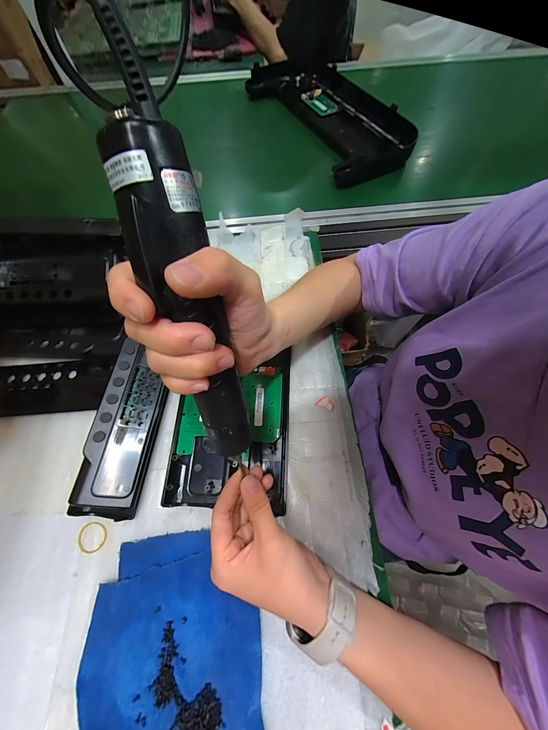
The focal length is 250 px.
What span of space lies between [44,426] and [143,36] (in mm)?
1269

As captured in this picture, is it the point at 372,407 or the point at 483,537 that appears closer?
the point at 483,537

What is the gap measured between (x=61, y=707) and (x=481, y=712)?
13.99 inches

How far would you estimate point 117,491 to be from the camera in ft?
0.879

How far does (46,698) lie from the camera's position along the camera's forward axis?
0.741ft

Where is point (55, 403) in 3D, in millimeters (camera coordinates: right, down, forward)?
(-292, 51, 334)

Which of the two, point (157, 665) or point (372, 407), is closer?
point (157, 665)

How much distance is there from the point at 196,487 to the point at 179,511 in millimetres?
30

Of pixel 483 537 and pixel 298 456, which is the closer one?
pixel 483 537

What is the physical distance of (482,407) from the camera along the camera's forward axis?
0.208m

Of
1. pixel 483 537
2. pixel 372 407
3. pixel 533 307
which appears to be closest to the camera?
pixel 533 307

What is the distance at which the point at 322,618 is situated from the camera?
7.37 inches

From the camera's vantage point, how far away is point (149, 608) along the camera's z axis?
244 millimetres

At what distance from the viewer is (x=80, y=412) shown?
1.074 ft

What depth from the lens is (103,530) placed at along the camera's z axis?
27.8 centimetres

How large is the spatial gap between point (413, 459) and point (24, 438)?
0.473 meters

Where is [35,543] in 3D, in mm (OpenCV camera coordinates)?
(-260, 194, 273)

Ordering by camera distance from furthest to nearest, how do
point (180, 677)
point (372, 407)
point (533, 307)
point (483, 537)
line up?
1. point (372, 407)
2. point (180, 677)
3. point (483, 537)
4. point (533, 307)

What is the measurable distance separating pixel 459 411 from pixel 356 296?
0.171 m

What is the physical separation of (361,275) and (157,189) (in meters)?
0.261

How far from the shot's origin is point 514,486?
189 millimetres

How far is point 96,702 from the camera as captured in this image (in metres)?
0.218

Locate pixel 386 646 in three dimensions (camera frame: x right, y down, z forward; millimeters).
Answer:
(89, 222, 198)
